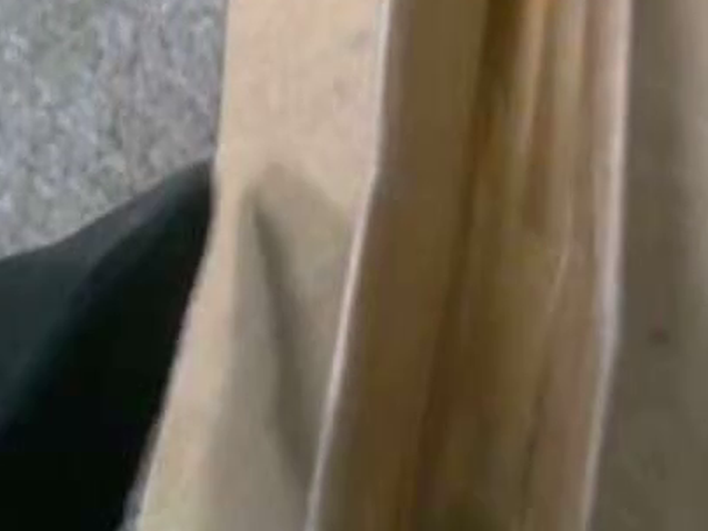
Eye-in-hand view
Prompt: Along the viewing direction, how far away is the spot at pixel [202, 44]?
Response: 14.1 cm

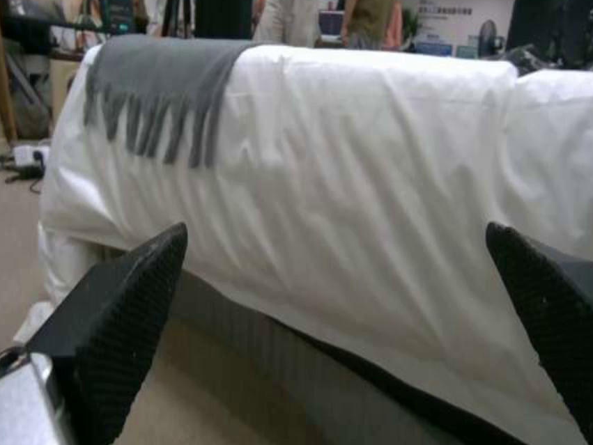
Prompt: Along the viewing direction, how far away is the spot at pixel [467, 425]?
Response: 42.7 cm

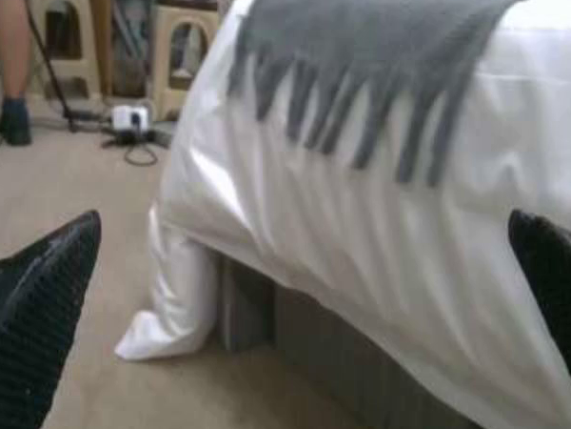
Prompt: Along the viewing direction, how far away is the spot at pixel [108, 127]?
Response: 198.8 cm

